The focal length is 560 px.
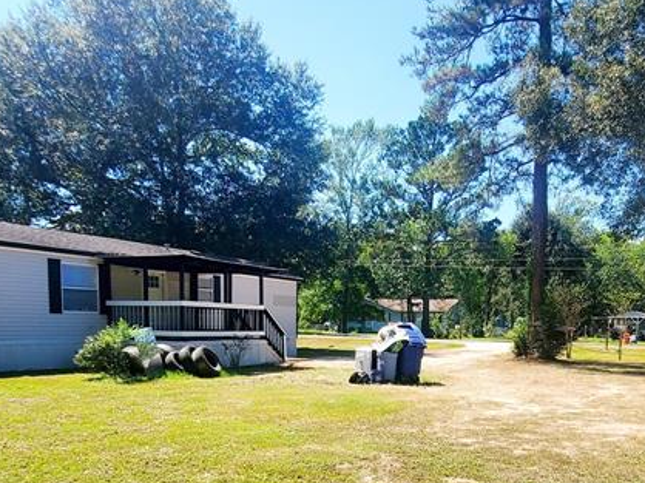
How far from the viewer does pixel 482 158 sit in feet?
72.3

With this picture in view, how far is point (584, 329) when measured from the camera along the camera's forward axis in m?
42.8

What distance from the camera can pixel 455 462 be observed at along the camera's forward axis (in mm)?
5473

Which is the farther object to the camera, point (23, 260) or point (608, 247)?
point (608, 247)

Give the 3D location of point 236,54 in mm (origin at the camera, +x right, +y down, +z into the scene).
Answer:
(-3770, -8194, 30563)

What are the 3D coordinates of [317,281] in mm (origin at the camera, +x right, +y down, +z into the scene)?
(-121, 3850, 45481)

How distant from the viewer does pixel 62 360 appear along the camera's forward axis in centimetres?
1593

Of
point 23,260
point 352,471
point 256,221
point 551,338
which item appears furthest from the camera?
point 256,221

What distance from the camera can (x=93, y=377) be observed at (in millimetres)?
12744

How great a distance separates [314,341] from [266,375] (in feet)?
61.0

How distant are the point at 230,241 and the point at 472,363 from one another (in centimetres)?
1396

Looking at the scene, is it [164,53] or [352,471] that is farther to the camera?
[164,53]

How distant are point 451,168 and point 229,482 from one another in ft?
62.2

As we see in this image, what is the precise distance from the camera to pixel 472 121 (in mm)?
22613

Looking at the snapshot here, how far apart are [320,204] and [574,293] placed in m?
21.0

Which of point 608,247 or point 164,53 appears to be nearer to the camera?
point 164,53

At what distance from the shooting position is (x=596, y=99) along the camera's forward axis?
16313mm

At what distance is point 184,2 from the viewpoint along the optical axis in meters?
30.2

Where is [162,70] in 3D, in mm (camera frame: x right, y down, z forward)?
(-6984, -7085, 29323)

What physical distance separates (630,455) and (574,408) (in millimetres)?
3833

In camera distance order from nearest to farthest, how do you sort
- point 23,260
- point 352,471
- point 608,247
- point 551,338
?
point 352,471, point 23,260, point 551,338, point 608,247

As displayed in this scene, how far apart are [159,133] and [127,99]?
1.95 m

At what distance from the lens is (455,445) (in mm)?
6243
